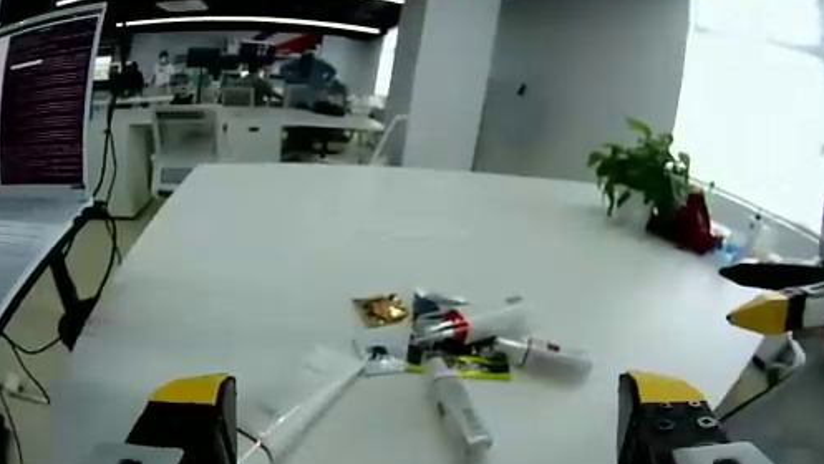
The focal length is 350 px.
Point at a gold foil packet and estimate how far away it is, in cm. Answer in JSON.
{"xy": [382, 310], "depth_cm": 44.6}
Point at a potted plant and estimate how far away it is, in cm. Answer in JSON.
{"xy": [644, 171], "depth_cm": 92.5}
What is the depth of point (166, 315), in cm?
33.6
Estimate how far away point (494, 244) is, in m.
0.726
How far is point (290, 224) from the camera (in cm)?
65.5
